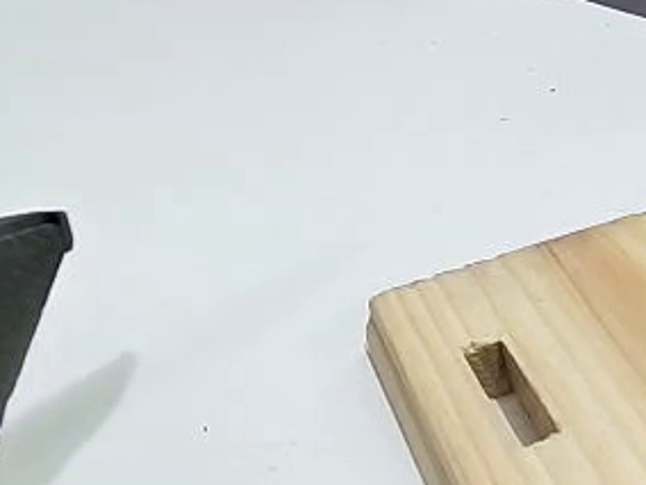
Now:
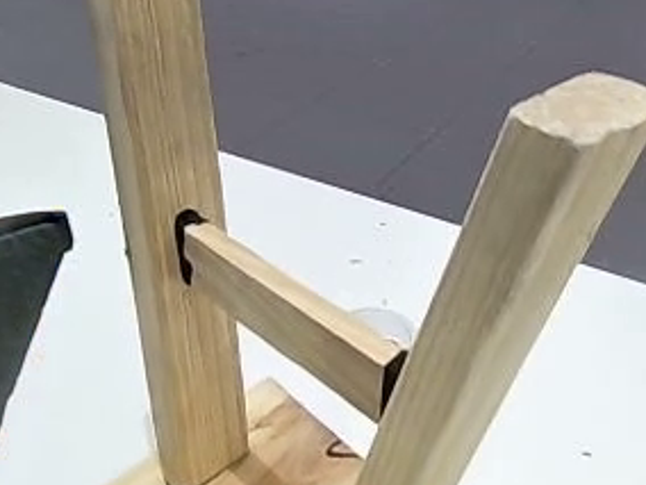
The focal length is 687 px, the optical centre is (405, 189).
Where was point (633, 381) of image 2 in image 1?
out of view
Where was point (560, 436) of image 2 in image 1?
out of view
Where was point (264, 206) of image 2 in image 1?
out of view
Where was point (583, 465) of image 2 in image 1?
out of view
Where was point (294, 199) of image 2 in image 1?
out of view
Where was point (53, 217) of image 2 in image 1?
on the gripper
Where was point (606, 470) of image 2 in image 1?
out of view
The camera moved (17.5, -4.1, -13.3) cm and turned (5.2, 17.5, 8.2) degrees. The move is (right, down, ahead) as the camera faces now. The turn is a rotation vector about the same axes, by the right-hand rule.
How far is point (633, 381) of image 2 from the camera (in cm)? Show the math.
In image 1: out of view, so can't triangulate
Depth ≈ 37.8 cm
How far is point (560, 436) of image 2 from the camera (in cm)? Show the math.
In image 1: out of view, so can't triangulate
Depth ≈ 34.7 cm
